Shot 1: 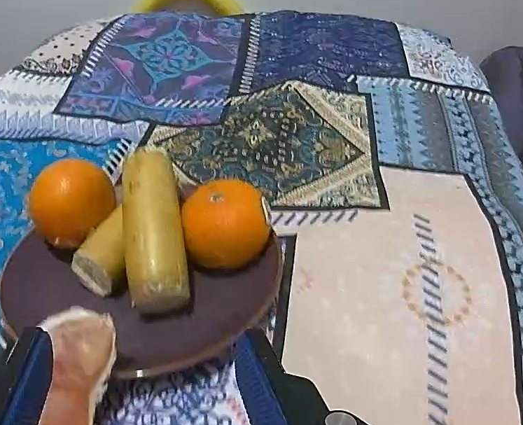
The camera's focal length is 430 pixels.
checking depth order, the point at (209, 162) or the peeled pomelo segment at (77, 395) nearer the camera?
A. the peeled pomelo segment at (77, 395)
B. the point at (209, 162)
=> A
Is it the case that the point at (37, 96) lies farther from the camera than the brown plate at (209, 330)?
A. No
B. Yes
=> B
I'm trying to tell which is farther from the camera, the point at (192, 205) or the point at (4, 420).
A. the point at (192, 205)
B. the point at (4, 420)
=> A
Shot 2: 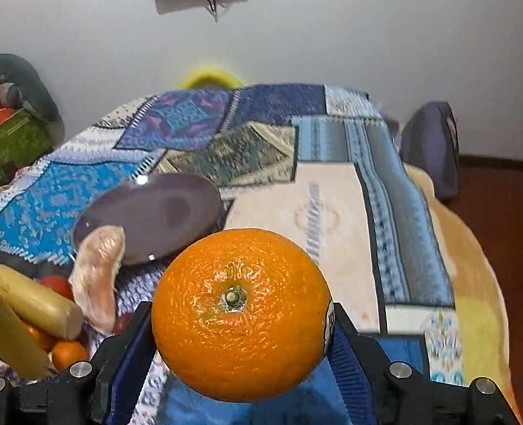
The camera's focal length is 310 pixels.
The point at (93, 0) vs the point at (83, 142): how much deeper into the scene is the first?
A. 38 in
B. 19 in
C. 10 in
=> B
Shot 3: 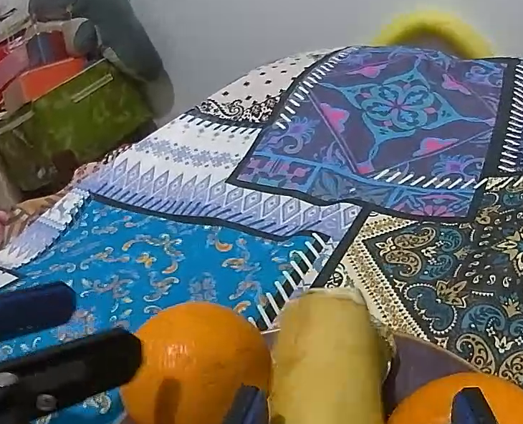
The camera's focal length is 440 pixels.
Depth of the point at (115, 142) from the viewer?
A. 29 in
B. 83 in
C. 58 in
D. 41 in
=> C
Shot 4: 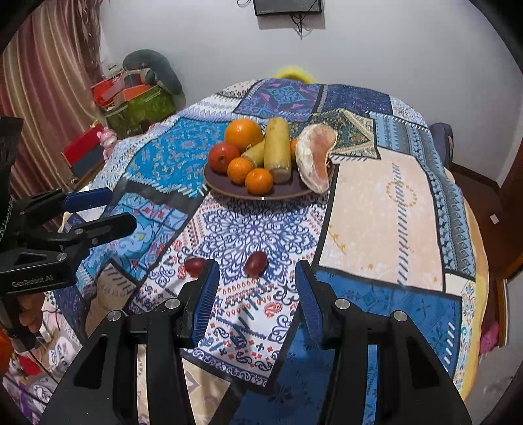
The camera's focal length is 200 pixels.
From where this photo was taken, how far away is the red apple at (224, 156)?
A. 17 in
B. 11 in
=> B
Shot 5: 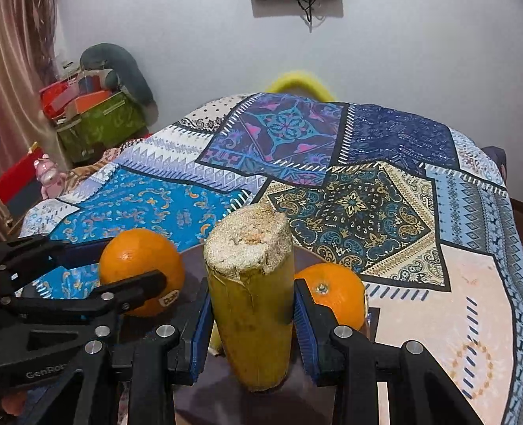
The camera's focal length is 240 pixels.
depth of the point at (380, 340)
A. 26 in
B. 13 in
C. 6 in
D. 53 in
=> C
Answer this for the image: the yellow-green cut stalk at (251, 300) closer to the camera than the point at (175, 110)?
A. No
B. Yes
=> B
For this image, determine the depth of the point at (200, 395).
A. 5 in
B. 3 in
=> A
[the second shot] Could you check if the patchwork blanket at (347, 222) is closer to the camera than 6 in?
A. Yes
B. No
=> B
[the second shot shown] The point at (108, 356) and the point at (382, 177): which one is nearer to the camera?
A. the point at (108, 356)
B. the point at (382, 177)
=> A
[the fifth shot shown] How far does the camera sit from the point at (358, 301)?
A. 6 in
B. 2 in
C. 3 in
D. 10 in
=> A
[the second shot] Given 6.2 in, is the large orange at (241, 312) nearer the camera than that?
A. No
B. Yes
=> B
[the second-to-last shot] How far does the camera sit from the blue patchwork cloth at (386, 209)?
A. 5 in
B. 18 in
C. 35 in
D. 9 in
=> D
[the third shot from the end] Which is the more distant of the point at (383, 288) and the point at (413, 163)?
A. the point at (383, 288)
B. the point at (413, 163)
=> B
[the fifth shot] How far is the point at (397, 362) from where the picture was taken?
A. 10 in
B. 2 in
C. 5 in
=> B
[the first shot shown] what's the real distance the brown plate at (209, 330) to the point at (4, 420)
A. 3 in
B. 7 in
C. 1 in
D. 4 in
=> B
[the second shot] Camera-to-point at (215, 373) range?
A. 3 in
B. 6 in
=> A
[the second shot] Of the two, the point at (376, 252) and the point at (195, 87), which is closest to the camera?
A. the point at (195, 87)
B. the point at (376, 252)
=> B
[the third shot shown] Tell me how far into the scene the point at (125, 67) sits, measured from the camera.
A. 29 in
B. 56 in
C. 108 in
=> B
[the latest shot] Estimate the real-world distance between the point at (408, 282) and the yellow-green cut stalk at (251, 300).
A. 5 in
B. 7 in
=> B
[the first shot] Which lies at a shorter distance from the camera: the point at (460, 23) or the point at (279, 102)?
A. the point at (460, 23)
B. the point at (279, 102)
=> B
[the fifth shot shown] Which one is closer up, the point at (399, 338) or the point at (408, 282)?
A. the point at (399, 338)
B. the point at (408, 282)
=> A
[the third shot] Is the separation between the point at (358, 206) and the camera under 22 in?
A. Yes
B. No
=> A
